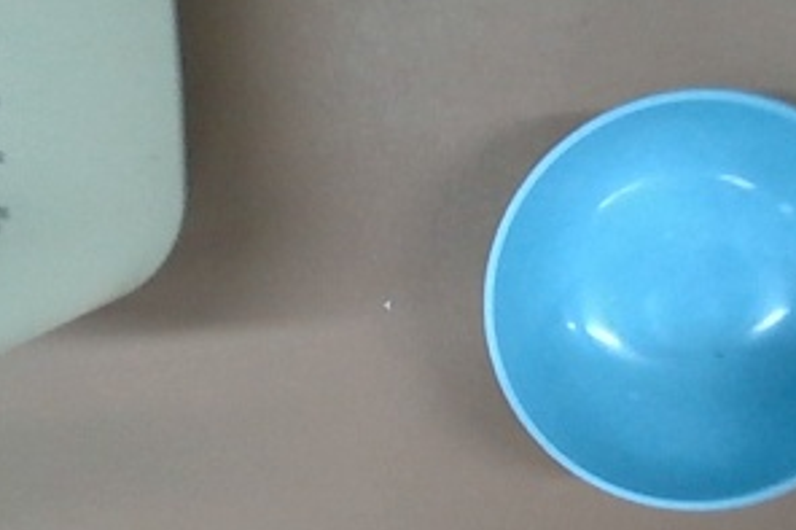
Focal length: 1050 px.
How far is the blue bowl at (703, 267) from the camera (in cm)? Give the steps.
Actual size ≈ 13.4 cm
Opposite edges: (701, 92), (701, 507)
Apparent size = 507 - 92 = 415 px
Depth = focal length * actual size / apparent size = 1050 * 13.4 / 415 = 33.9 cm
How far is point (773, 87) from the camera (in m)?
0.37
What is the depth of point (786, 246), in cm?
35.5
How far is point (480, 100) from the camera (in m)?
0.37
